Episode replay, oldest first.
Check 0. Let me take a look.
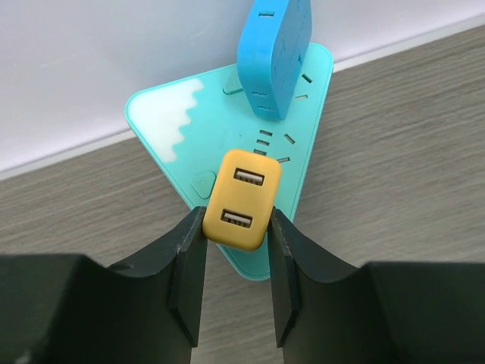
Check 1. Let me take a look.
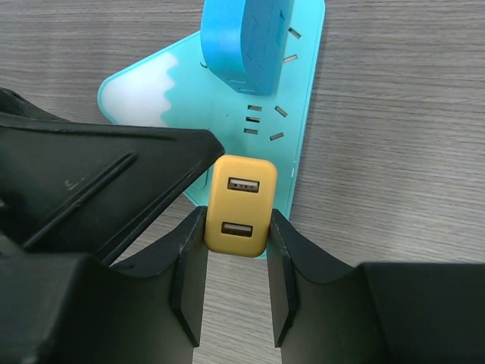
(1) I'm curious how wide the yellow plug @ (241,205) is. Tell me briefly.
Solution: Something like 2.5 centimetres.
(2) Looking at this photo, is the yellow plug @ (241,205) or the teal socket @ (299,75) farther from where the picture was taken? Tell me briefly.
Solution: The teal socket, by depth.
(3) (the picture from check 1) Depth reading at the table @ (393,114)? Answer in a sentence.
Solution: It's about 17.1 centimetres away.
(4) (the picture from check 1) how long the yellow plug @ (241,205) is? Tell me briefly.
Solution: Roughly 4.0 centimetres at its longest.
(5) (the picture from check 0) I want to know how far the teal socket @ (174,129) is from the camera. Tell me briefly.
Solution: 16.3 centimetres.
